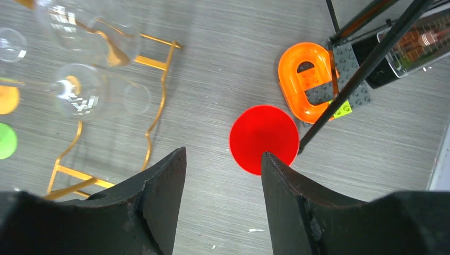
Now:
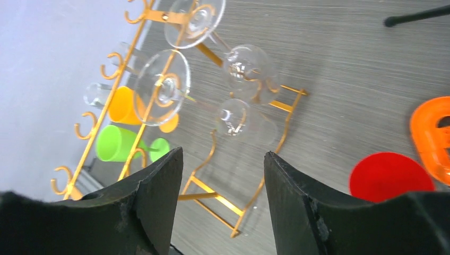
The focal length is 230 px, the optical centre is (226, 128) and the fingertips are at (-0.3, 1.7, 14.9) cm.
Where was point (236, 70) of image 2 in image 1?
[60, 19]
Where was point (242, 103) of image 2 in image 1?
[86, 68]
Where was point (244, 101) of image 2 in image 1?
[89, 65]
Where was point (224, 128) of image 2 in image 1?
[67, 108]
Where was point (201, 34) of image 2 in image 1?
out of view
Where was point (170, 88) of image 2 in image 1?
out of view
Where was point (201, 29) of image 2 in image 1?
out of view
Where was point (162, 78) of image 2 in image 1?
out of view
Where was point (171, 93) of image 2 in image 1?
out of view
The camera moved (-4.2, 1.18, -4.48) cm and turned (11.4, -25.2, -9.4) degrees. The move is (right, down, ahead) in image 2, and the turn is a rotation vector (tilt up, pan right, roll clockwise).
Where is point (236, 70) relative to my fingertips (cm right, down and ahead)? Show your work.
In image 1: (60, 19)
Lens distortion: small
With the camera's turn undone = (60, 19) rotated by (-11.4, 25.2, 9.4) degrees = (200, 71)
Disparity in x = 200 - 236 = -36 px
Pixels from centre = 200 - 226 = -26 px
Depth = (focal length * move right - pixels from centre * move ahead) / disparity = (230 * (-4.2) - (-26) * (-4.48)) / (-36) = (-966 - 116.48) / (-36) = -1082.48 / (-36) = 30.1 cm
Right of the camera = (x - centre x) * depth / focal length = (236 - 226) * 30.1 / 230 = 1.3 cm
Down from the camera = (y - centre y) * depth / focal length = (70 - 128) * 30.1 / 230 = -7.6 cm
Offset = (right, down, depth) - fingertips = (1.3, -7.6, 30.1) - (-0.3, 1.7, 14.9) = (1.6, -9.3, 15.2) cm
If I closed now, would that point be between the fingertips? no
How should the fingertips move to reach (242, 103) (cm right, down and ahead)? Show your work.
In image 1: (86, 68)
Lens distortion: small
With the camera's turn undone = (86, 68) rotated by (-11.4, 25.2, 9.4) degrees = (209, 109)
Disparity in x = 209 - 242 = -33 px
Pixels from centre = 209 - 226 = -17 px
Depth = (focal length * move right - pixels from centre * move ahead) / disparity = (230 * (-4.2) - (-17) * (-4.48)) / (-33) = (-966 - 76.16) / (-33) = -1042.16 / (-33) = 31.6 cm
Right of the camera = (x - centre x) * depth / focal length = (242 - 226) * 31.6 / 230 = 2.2 cm
Down from the camera = (y - centre y) * depth / focal length = (103 - 128) * 31.6 / 230 = -3.4 cm
Offset = (right, down, depth) - fingertips = (2.2, -3.4, 31.6) - (-0.3, 1.7, 14.9) = (2.5, -5.1, 16.7) cm
If I closed now, would that point be between the fingertips? no
